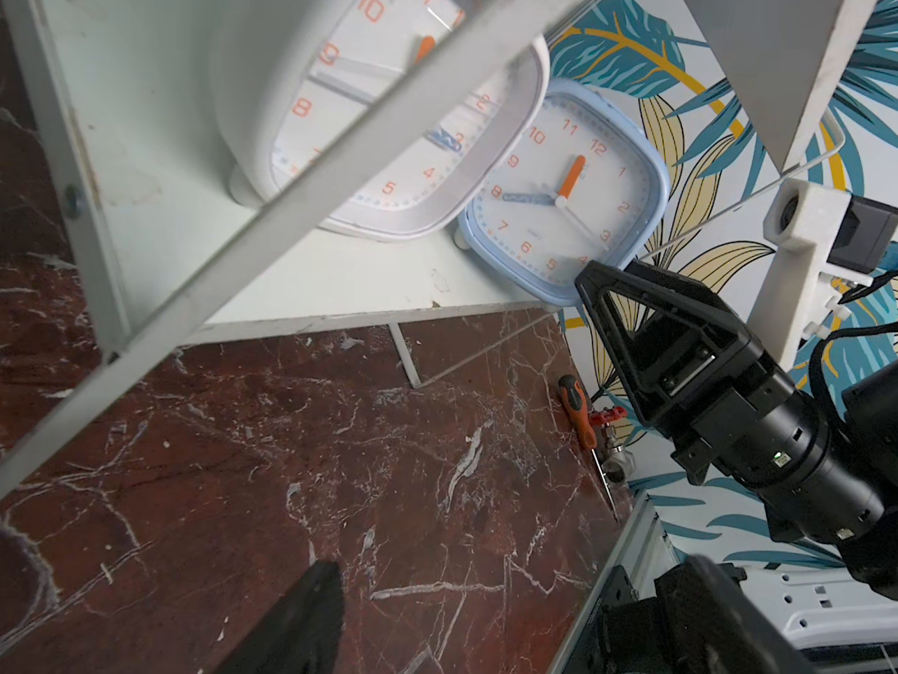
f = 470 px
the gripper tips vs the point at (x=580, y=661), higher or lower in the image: higher
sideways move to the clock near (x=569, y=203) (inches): 1.2 to the right
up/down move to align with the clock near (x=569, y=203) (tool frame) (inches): 1.0 up
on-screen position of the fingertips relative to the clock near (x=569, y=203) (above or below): below
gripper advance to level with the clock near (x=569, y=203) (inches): 6.8
